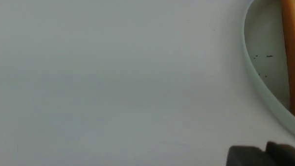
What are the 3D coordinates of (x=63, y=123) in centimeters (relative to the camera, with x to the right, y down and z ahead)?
(-5.0, 2.4, 25.7)

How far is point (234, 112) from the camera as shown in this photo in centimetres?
28.3

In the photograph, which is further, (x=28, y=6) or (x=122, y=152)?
(x=28, y=6)

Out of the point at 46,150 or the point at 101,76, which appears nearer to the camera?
the point at 46,150

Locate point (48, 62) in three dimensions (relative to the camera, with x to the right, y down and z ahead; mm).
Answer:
(-65, -14, 287)

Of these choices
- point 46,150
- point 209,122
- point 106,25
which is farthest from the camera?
point 106,25

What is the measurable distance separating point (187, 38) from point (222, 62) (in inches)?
1.21

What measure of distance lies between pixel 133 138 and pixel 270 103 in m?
0.087

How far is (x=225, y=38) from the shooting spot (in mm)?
329

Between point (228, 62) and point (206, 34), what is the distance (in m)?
0.030

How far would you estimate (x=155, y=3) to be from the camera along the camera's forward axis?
0.343m

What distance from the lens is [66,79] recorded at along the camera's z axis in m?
0.279

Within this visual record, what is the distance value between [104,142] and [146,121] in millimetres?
30

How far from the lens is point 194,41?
0.321 meters

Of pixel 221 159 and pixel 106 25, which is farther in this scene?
pixel 106 25

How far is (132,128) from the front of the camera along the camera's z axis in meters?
0.263

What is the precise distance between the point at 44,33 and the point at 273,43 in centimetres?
16.2

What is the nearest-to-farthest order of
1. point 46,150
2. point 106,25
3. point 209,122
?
point 46,150 < point 209,122 < point 106,25

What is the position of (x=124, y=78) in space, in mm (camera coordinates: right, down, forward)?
(-15, -3, 288)

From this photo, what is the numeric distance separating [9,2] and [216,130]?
175 millimetres

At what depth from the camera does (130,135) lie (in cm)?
25.9

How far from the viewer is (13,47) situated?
0.952 ft

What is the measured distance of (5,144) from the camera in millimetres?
241
